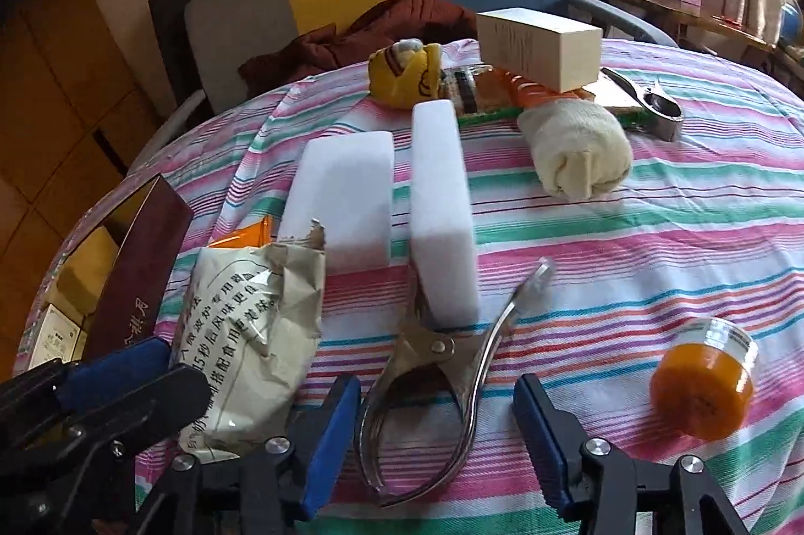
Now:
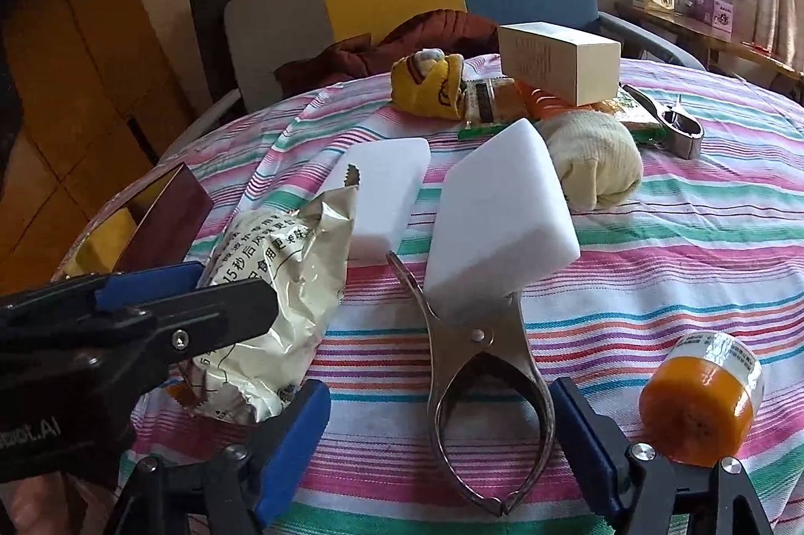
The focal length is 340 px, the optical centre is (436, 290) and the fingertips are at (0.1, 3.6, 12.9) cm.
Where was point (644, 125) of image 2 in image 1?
[627, 109]
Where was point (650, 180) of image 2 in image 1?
[637, 165]
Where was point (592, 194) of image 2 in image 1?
[586, 184]
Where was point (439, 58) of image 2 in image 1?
[418, 48]
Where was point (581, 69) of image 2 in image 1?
[565, 56]
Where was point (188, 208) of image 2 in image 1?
[168, 219]
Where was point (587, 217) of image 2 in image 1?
[582, 206]
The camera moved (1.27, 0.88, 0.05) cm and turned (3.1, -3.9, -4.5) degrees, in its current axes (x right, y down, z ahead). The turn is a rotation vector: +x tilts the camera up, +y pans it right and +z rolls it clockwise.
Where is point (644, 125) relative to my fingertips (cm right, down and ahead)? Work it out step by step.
In image 1: (627, 109)
Lens distortion: significant, but it mostly cancels in the depth
With the camera's turn undone = (627, 109) rotated by (-3.1, 3.9, 4.5) degrees = (666, 141)
Parallax in x = 666 - 644 = 22 px
Pixels from centre = 666 - 436 = 230 px
Depth = (focal length * move right - pixels from centre * move ahead) / parallax = (340 * 1.27 - 230 * 0.05) / 22 = (431.8 - 11.5) / 22 = 420.3 / 22 = 19.1 cm
Right of the camera: about 15.2 cm
Down from the camera: about -12.0 cm
From the fingertips = (right, down, depth) - fingertips = (15.2, -12.0, 19.1) - (0.1, 3.6, 12.9) = (15.1, -15.6, 6.2) cm
Between the fingers? no
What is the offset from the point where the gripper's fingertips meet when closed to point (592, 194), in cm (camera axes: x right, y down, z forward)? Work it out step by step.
In image 1: (586, 184)
Lens distortion: too large to triangulate
Estimated depth: about 15.0 cm
Right of the camera: about 7.7 cm
Down from the camera: about -4.8 cm
From the fingertips = (right, down, depth) - fingertips = (7.7, -4.8, 15.0) - (0.1, 3.6, 12.9) = (7.6, -8.4, 2.1) cm
Between the fingers? no
